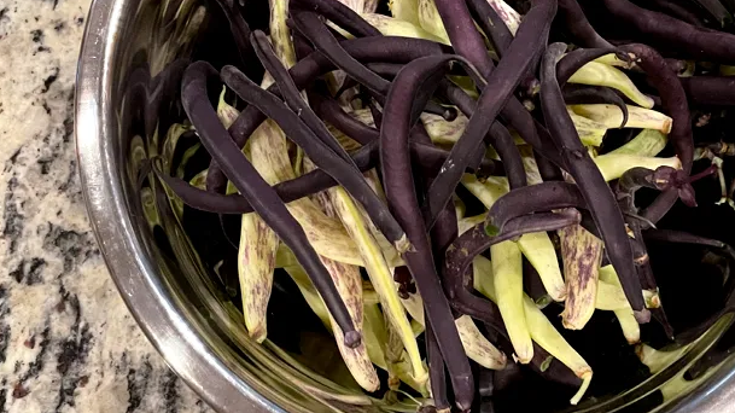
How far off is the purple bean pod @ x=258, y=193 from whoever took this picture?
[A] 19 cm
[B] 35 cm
[B] 35 cm
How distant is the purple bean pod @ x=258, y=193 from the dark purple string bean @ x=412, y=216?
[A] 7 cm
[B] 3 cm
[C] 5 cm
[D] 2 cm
[C] 5 cm
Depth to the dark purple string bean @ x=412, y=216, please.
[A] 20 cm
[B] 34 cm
[B] 34 cm
